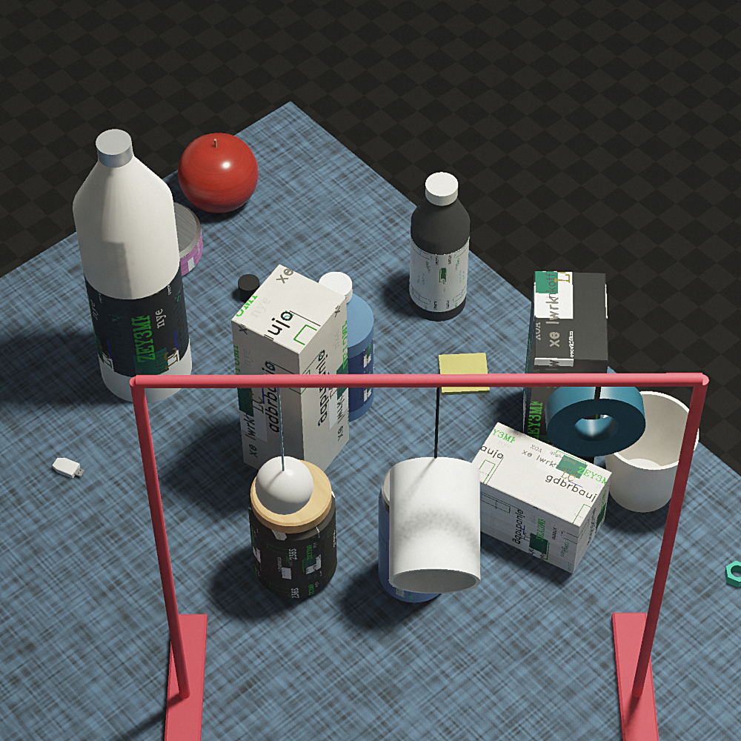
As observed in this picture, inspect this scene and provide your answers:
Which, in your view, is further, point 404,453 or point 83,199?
point 404,453

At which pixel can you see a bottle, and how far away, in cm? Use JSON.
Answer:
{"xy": [132, 270], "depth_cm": 178.8}

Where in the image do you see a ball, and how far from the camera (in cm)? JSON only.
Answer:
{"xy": [284, 485], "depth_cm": 146.8}

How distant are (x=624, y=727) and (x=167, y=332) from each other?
0.548 metres

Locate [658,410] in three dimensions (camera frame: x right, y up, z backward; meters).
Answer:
(0.262, -0.036, -1.849)

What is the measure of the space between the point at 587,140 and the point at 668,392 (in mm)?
512

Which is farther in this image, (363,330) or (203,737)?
(363,330)

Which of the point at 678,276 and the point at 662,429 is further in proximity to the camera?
the point at 678,276

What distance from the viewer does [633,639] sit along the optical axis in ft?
5.800

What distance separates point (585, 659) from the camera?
1770 mm

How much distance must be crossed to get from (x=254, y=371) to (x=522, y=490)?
0.257m

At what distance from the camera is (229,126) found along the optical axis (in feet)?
10.721

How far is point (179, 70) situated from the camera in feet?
10.978

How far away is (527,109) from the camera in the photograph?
3.289 m

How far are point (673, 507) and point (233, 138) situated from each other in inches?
29.23

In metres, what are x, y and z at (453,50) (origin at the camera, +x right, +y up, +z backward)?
(0.137, 0.531, -3.373)

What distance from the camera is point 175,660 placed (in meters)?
1.683

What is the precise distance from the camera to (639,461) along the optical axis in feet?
6.211

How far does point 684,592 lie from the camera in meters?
1.811
